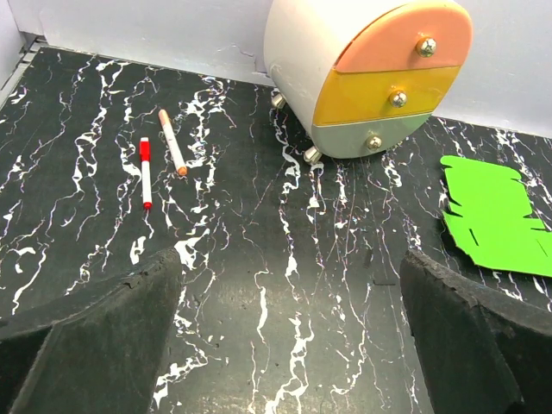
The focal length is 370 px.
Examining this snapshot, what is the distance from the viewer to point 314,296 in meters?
0.43

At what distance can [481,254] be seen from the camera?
515mm

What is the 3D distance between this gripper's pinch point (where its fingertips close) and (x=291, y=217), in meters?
0.35

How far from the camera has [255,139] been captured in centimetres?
57.3

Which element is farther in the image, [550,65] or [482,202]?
[550,65]

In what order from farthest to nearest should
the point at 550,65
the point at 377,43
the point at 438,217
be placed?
1. the point at 550,65
2. the point at 438,217
3. the point at 377,43

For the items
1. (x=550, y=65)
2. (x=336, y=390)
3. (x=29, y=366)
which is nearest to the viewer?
(x=29, y=366)

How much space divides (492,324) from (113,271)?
1.296 ft

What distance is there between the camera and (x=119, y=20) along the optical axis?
1.929 feet

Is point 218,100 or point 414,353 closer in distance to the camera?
point 414,353

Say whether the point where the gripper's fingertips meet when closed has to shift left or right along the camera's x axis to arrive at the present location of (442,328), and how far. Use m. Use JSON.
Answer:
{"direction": "right", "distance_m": 0.042}

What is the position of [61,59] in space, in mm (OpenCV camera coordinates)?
(-329, -226, 588)

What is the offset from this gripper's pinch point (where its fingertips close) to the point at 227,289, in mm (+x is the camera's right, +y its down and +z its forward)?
(-59, 72, 268)

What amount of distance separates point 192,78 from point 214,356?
0.45 metres

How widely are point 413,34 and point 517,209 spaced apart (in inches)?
14.75

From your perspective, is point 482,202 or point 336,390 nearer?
point 336,390

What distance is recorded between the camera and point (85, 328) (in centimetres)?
8.3

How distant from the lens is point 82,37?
608 millimetres

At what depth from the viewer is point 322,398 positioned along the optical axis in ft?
1.21

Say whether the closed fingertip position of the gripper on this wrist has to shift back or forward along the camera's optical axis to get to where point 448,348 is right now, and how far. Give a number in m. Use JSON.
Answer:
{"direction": "back", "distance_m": 0.050}

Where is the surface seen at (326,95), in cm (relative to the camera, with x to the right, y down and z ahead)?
(6.0, -13.1, 43.7)

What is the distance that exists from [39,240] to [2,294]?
2.52 inches

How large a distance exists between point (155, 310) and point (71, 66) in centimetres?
58.9

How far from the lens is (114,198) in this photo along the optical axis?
45.8 centimetres

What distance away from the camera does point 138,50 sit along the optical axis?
2.042 ft

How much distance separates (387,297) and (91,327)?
0.42 metres

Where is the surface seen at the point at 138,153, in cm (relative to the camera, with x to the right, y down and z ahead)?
(-18.3, -7.1, 50.8)
